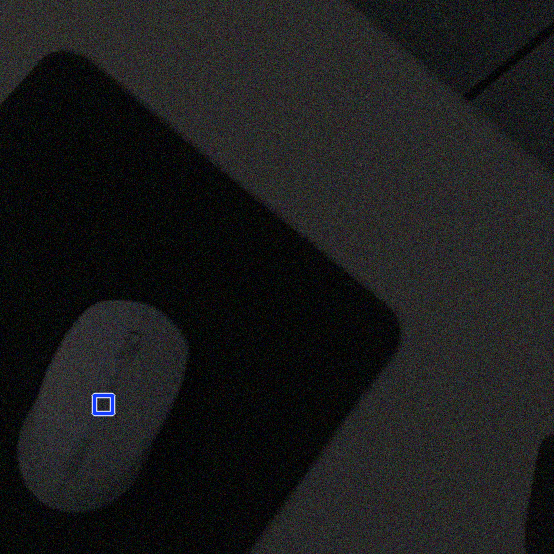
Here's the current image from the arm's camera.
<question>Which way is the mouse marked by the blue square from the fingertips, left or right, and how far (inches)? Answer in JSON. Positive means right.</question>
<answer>{"right_in": -2.4}</answer>
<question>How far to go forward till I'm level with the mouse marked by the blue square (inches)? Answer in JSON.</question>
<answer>{"answer_in": 6.6}</answer>
